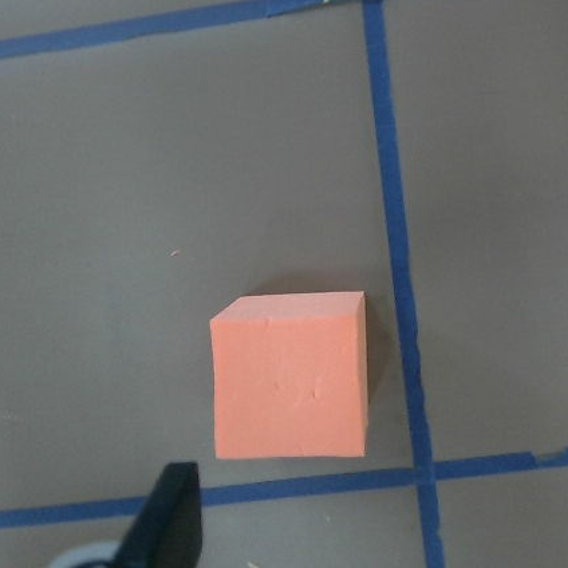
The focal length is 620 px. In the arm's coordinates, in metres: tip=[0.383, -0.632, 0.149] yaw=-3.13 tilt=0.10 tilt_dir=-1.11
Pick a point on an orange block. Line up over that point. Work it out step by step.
Orange block: at (290, 352)
Spot straight below the gripper: (379, 361)
Gap right in the image ≈ -0.036 m
Gap up in the image ≈ 0.015 m
Image right, in the arm's axes = (cos(yaw), sin(yaw)) = (cos(-3.13), sin(-3.13)) = (-1.000, -0.012)
Image up, in the arm's axes = (-sin(yaw), cos(yaw)) = (0.012, -1.000)
Move = gap right × image right + gap up × image up = -0.036 × (-1.000, -0.012) + 0.015 × (0.012, -1.000) = (0.036, -0.015) m
New position = tip + move = (0.383, -0.632) + (0.036, -0.015) = (0.419, -0.647) m
Distance to move = √(0.036² + (-0.015)²) = 0.039 m
Lined up already (within 0.02 m)? 0.039 ≥ 0.02, so no
